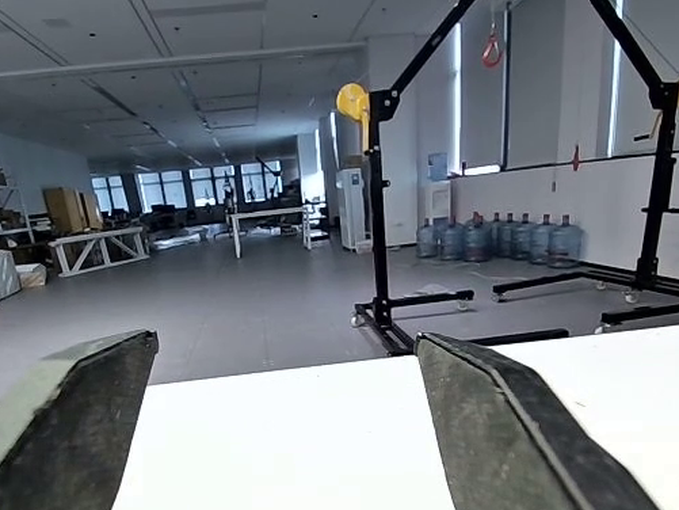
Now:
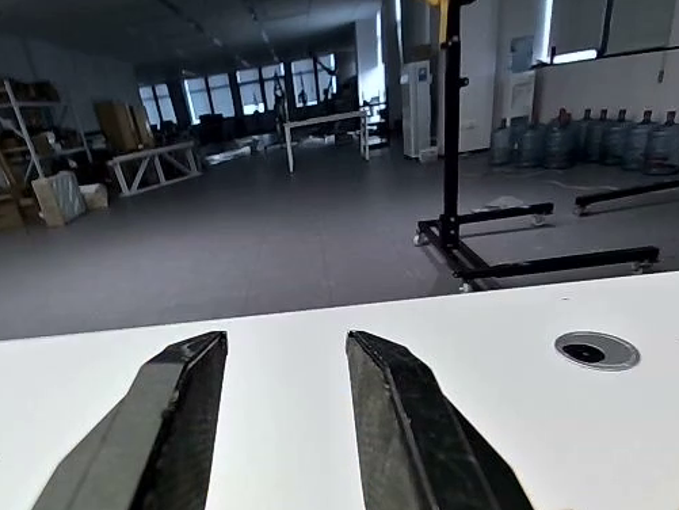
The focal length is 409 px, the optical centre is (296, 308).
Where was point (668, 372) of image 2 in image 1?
hidden
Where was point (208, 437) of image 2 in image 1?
on the gripper
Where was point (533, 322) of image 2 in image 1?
hidden
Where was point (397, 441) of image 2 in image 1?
on the gripper
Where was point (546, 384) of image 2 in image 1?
hidden
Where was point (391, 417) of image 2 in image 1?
on the gripper
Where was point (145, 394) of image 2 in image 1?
on the gripper
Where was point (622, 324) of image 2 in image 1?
hidden
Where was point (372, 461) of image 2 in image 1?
on the gripper
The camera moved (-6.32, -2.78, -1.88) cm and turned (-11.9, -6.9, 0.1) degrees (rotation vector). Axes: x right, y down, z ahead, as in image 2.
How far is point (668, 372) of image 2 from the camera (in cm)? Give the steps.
Same point in image 1: hidden, so can't triangulate
Estimated depth ≈ 31.1 cm
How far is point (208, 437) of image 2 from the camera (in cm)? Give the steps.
Same point in image 1: it moves with the camera, so can't triangulate
Estimated depth ≈ 8.2 cm
